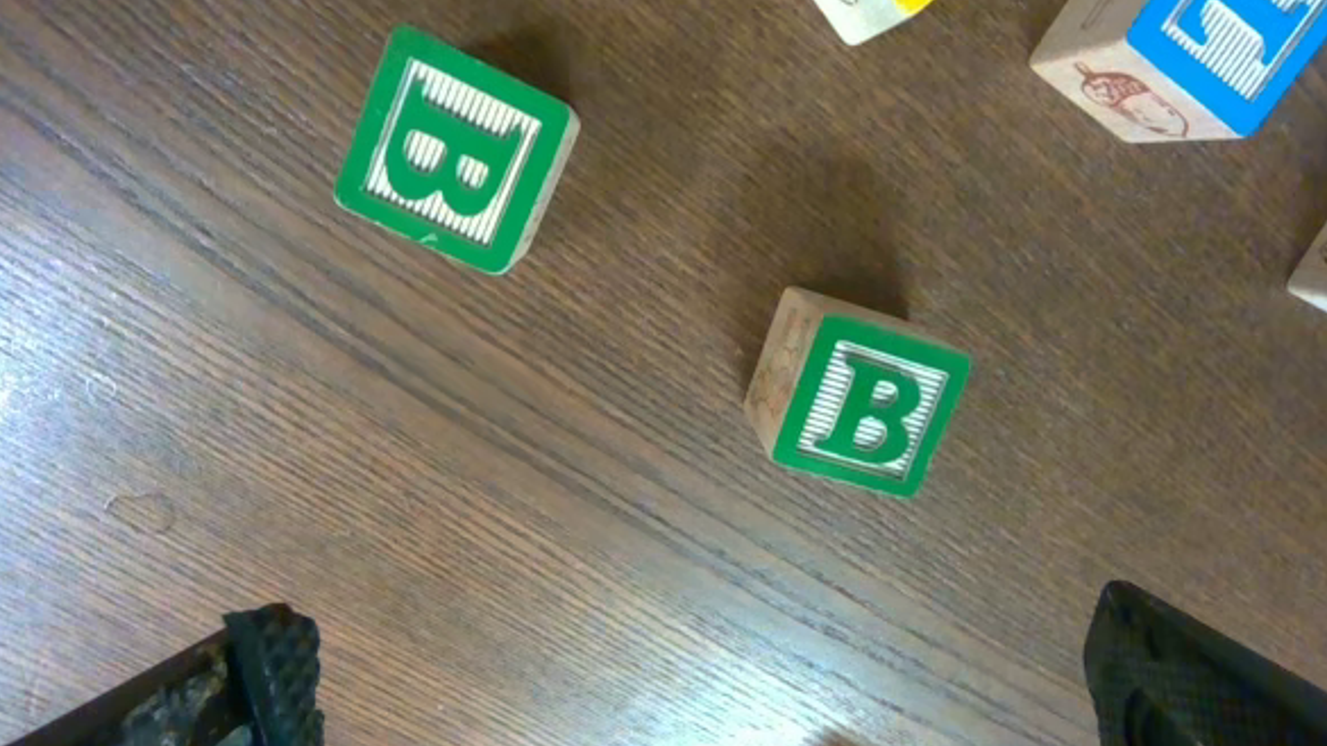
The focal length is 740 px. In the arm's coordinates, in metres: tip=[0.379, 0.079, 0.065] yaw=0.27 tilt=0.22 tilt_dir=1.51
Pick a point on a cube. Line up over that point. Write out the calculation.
Cube: pixel (1173, 51)
Spot straight below the gripper: (654, 451)
Gap right in the picture ≈ 0.085 m
Gap up in the picture ≈ 0.080 m
Picture right, in the arm's axes = (cos(yaw), sin(yaw)) = (cos(0.27), sin(0.27)) = (0.964, 0.267)
Picture up, in the arm's axes = (-sin(yaw), cos(yaw)) = (-0.267, 0.964)
Move = gap right × picture right + gap up × picture up = 0.085 × (0.964, 0.267) + 0.080 × (-0.267, 0.964) = (0.061, 0.100) m
Target = tip + move = (0.379, 0.079) + (0.061, 0.100) = (0.440, 0.179) m
Distance to move = √(0.061² + 0.100²) = 0.117 m
Lined up to begin with (within 0.02 m)? 0.117 ≥ 0.02, so no
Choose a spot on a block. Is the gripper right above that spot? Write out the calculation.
Block: pixel (463, 134)
Spot straight below the gripper: (654, 451)
Gap right in the picture ≈ -0.032 m
Gap up in the picture ≈ 0.065 m
Picture right, in the arm's axes = (cos(yaw), sin(yaw)) = (cos(0.27), sin(0.27)) = (0.964, 0.267)
Picture up, in the arm's axes = (-sin(yaw), cos(yaw)) = (-0.267, 0.964)
Move = gap right × picture right + gap up × picture up = -0.032 × (0.964, 0.267) + 0.065 × (-0.267, 0.964) = (-0.048, 0.054) m
Target = tip + move = (0.379, 0.079) + (-0.048, 0.054) = (0.331, 0.133) m
Distance to move = √((-0.048)² + 0.054²) = 0.072 m
Lined up (within 0.02 m)? 0.072 ≥ 0.02, so no
